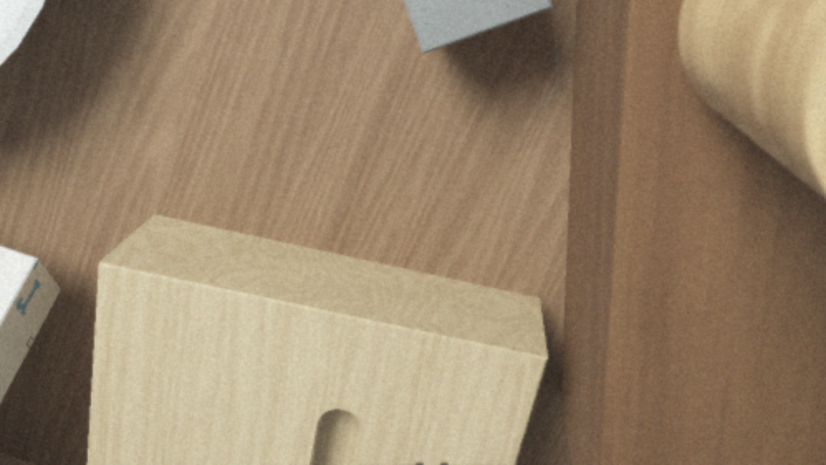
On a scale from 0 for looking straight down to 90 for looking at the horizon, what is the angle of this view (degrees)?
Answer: 21°
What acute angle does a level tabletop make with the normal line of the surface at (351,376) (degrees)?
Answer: 90°
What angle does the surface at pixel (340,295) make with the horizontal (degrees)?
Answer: 90°
